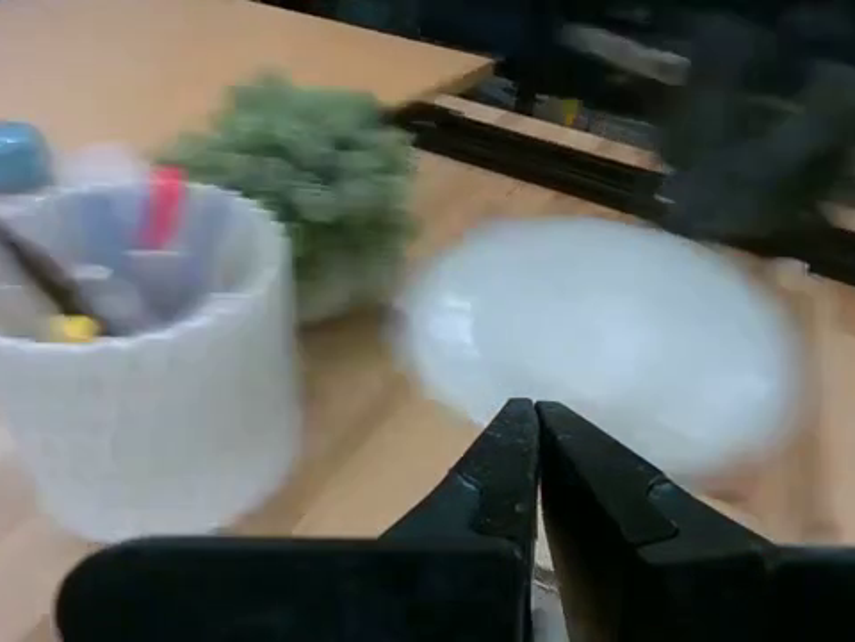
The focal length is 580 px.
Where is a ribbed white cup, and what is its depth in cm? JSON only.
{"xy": [152, 418], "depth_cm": 19.9}
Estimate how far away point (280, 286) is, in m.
0.23
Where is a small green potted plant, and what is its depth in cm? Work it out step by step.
Position in the image: (298, 148)
Edge pixels: (232, 89), (397, 277)
Size in pixels = √((397 − 232)² + (277 − 89)²) = 250 px
Actual size ≈ 13.8 cm
Depth = focal length × actual size / size in pixels = 580 × 13.8 / 250 = 32.0 cm
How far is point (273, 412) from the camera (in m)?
0.24
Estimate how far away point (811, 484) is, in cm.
31.6
